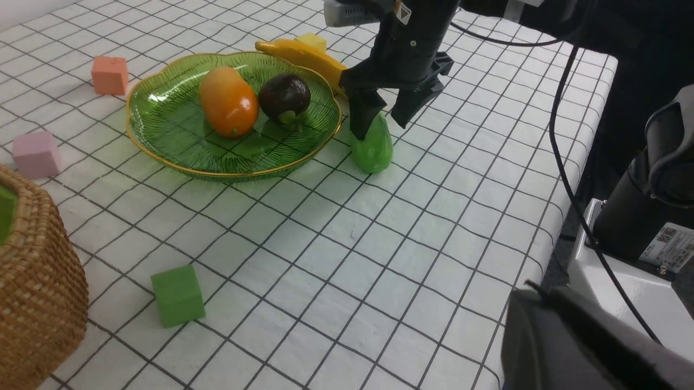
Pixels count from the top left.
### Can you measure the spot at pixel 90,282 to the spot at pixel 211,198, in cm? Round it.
The distance is about 15 centimeters.

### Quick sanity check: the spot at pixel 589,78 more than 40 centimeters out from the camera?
Yes

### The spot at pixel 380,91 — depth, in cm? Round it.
That's 74 centimeters.

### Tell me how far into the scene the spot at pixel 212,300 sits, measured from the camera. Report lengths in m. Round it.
It's 0.45 meters away.

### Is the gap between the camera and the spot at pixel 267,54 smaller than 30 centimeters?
No

